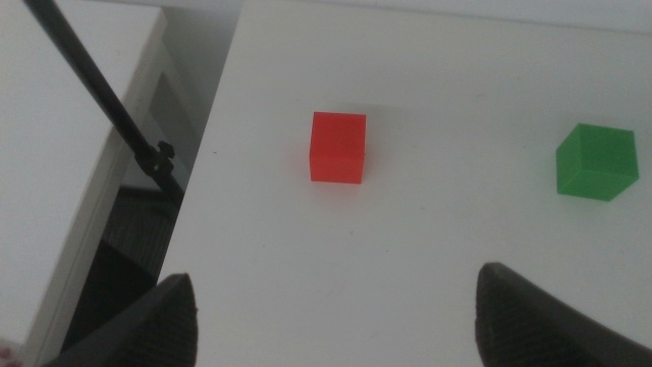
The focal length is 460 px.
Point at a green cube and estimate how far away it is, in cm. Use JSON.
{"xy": [596, 161], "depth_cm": 41.0}
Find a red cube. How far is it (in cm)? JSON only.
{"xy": [336, 148], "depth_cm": 41.4}
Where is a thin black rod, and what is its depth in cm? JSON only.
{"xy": [103, 93], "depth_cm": 40.8}
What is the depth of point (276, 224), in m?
0.438
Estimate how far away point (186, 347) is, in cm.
10.9
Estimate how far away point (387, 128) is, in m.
0.488
